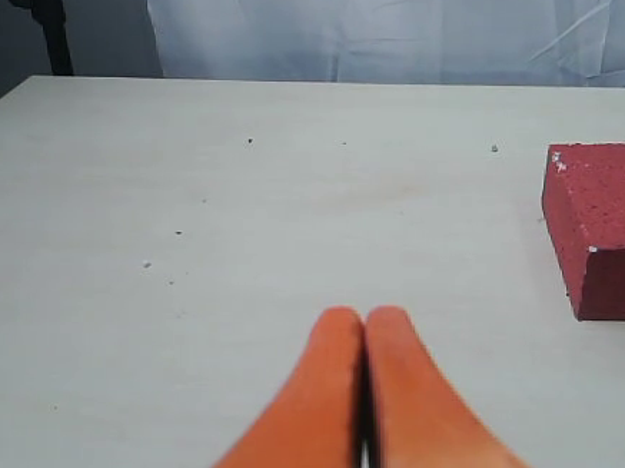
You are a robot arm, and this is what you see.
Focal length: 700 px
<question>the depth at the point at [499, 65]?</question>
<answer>69.8 cm</answer>
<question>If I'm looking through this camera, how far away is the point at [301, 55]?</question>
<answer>72.7 cm</answer>
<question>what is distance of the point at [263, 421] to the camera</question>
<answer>8.5 cm</answer>
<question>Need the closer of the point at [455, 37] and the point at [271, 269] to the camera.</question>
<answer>The point at [271, 269]</answer>
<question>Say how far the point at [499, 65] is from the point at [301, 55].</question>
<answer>20.6 cm</answer>
